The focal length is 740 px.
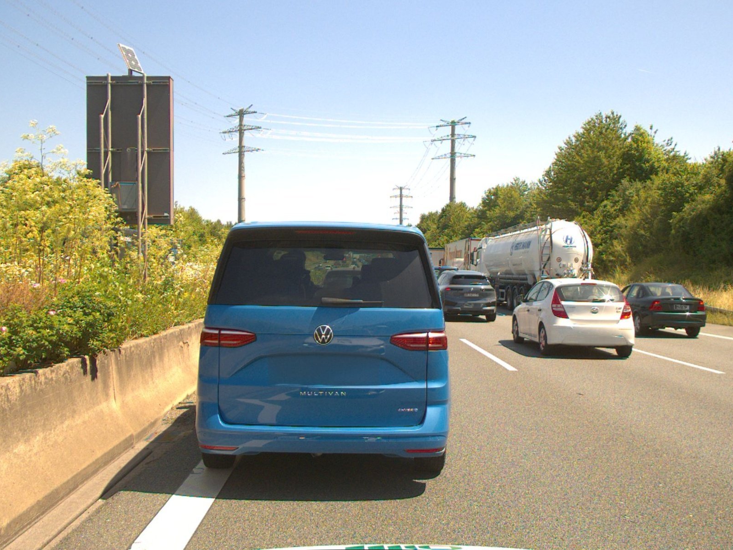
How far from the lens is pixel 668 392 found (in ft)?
32.4

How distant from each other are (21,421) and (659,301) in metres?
17.8

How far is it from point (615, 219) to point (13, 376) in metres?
59.3

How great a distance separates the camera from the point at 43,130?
5.98 m

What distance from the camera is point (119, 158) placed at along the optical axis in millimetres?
10869

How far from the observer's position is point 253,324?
4.97m

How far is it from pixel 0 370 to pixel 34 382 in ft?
0.75

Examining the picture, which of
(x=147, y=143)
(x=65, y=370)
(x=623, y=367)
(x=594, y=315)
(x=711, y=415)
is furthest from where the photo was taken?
(x=594, y=315)

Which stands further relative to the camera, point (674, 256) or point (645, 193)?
point (645, 193)

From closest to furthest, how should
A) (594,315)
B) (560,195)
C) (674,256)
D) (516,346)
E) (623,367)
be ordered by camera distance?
(623,367) → (594,315) → (516,346) → (674,256) → (560,195)

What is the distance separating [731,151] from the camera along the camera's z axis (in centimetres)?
4480

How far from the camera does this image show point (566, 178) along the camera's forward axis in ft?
236

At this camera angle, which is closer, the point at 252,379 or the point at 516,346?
the point at 252,379

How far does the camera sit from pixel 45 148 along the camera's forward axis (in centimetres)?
611

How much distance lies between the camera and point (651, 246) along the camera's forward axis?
173 ft

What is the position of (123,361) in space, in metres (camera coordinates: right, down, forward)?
(-2.31, 0.79, 7.02)

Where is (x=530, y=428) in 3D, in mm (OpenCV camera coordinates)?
(1638, 1464, 7410)

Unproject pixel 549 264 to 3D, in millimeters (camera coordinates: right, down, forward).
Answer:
(7433, -420, 29958)

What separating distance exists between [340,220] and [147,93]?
6.38 metres

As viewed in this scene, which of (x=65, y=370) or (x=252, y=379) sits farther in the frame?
(x=65, y=370)

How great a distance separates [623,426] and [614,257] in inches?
2020

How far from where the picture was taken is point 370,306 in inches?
197

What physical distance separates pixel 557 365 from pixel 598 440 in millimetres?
6096
